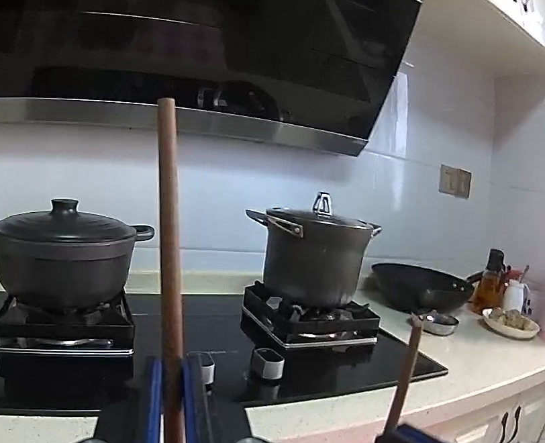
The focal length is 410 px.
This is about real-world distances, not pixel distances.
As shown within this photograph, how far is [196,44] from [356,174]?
0.601m

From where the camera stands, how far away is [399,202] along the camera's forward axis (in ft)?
4.118

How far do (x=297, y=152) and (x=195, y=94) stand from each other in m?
0.353

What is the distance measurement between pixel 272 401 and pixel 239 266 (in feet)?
1.840

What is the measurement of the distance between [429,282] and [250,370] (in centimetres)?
68.5

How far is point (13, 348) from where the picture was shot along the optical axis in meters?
0.484

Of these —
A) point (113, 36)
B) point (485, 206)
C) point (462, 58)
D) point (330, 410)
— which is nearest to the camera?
point (330, 410)

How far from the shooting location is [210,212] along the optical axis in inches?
39.11

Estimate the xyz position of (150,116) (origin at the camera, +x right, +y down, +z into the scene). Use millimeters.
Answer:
(-239, -219, 804)

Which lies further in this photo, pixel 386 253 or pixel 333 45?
pixel 386 253

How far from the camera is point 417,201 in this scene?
4.230 feet

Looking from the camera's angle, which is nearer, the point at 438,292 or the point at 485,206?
the point at 438,292

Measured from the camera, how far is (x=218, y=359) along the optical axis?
0.609 metres

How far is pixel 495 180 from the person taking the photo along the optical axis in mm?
1439

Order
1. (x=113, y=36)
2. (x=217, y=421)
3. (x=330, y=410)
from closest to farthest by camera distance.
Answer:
1. (x=217, y=421)
2. (x=330, y=410)
3. (x=113, y=36)

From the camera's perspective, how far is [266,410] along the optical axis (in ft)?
1.609

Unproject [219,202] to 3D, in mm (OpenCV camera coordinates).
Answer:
(-127, -46, 1000)

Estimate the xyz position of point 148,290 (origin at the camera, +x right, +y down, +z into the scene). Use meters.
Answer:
(-0.273, 0.152, 0.880)

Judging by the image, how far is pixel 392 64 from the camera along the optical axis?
902mm

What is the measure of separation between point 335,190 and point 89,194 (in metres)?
0.644

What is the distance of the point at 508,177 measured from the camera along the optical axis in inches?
54.51

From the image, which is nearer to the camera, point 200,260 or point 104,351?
point 104,351

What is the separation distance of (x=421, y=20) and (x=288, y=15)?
606mm
